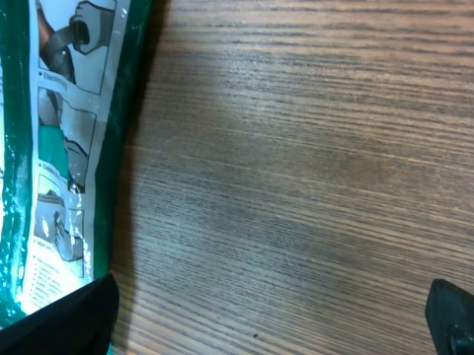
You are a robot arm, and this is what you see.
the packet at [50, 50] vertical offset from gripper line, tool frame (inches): up: 2.5
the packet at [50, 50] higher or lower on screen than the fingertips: higher
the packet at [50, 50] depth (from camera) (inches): 5.7
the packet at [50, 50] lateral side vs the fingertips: left
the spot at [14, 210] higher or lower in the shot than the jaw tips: higher
